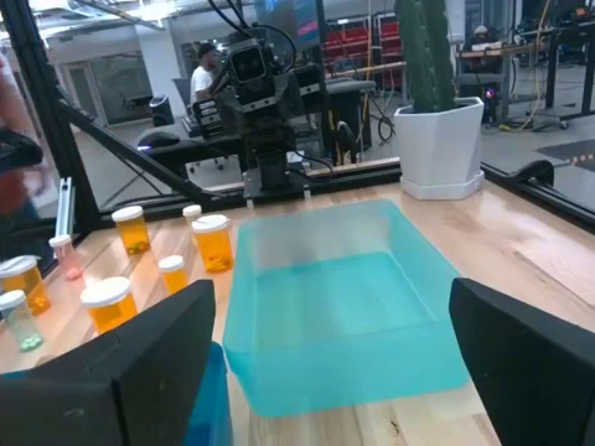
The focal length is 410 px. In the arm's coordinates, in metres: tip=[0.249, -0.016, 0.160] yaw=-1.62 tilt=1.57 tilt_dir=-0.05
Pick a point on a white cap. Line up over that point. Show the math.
White cap: at (109, 290)
Spot straight below the gripper: below the picture
Error right in the picture: about -0.198 m
Error up in the picture: about 0.243 m
Picture right, in the arm's axes = (cos(yaw), sin(yaw)) = (cos(-1.62), sin(-1.62)) = (-0.049, -0.999)
Picture up, in the arm's axes = (-sin(yaw), cos(yaw)) = (0.999, -0.049)
Move = error right * picture right + error up * picture up = -0.198 * (-0.049, -0.999) + 0.243 * (0.999, -0.049) = (0.252, 0.186) m
Goal = tip + move = (0.249, -0.016) + (0.252, 0.186) = (0.501, 0.170) m
Length of the move = sqrt(0.252^2 + 0.186^2) = 0.313 m
Lined up before the move (within 0.02 m)? 0.313 >= 0.02, so no
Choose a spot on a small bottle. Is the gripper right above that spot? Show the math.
Small bottle: at (10, 302)
Spot straight below the gripper: below the picture
Error right in the picture: about -0.317 m
Error up in the picture: about 0.264 m
Picture right, in the arm's axes = (cos(yaw), sin(yaw)) = (cos(-1.62), sin(-1.62)) = (-0.049, -0.999)
Picture up, in the arm's axes = (-sin(yaw), cos(yaw)) = (0.999, -0.049)
Move = error right * picture right + error up * picture up = -0.317 * (-0.049, -0.999) + 0.264 * (0.999, -0.049) = (0.279, 0.304) m
Goal = tip + move = (0.249, -0.016) + (0.279, 0.304) = (0.528, 0.288) m
Length of the move = sqrt(0.279^2 + 0.304^2) = 0.413 m
Lined up (within 0.02 m)? 0.413 >= 0.02, so no
